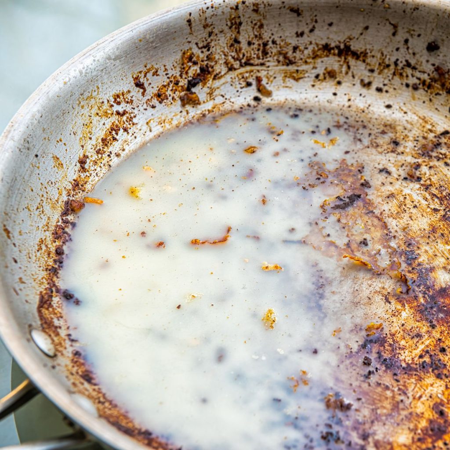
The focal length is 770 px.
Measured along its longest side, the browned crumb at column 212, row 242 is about 2 cm.
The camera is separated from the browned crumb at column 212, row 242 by 44 cm.
